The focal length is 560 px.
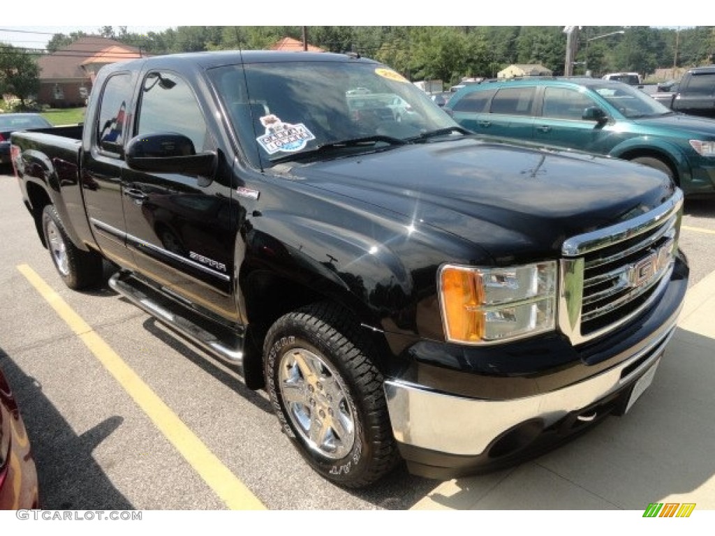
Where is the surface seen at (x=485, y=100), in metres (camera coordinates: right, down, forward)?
(1.98, -2.59, 8.72)

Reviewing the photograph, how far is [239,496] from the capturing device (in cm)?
249

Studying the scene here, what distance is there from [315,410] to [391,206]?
993mm

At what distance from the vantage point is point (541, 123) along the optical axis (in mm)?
7934

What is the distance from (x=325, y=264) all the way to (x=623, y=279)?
1165 millimetres

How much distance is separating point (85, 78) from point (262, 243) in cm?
6718

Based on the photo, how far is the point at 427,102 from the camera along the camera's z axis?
12.1 feet

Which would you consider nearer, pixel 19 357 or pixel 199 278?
pixel 199 278

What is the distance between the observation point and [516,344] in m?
1.94

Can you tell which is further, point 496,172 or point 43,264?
point 43,264

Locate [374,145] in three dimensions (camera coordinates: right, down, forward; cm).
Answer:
(9, -65, 297)

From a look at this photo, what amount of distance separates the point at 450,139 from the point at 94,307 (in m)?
3.37

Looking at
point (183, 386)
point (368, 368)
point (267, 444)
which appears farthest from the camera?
point (183, 386)

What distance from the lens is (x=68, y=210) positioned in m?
4.46

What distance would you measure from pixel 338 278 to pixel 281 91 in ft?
4.36

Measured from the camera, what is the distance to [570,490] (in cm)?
240

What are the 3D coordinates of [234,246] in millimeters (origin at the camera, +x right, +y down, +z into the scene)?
(-577, -104, 2652)

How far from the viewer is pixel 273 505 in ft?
7.98

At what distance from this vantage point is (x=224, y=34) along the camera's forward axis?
459 centimetres

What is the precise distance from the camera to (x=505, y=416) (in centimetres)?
195

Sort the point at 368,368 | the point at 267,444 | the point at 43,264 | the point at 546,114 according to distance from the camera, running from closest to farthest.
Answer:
the point at 368,368 → the point at 267,444 → the point at 43,264 → the point at 546,114

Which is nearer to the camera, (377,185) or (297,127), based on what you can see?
(377,185)

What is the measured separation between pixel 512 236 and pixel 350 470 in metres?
1.19
